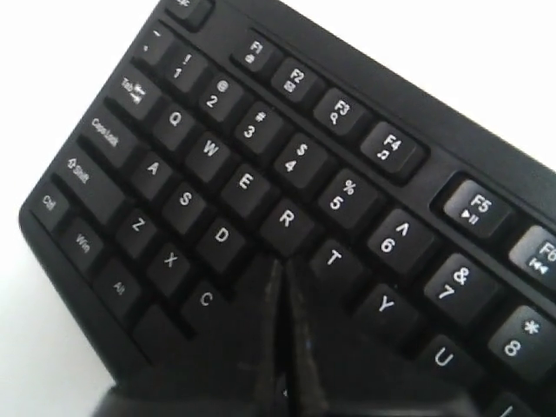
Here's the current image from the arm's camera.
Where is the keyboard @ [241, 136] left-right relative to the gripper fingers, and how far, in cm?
left: 1.3cm
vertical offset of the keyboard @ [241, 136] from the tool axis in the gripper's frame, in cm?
up: 4.0cm
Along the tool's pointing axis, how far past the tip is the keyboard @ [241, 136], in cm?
4.1cm
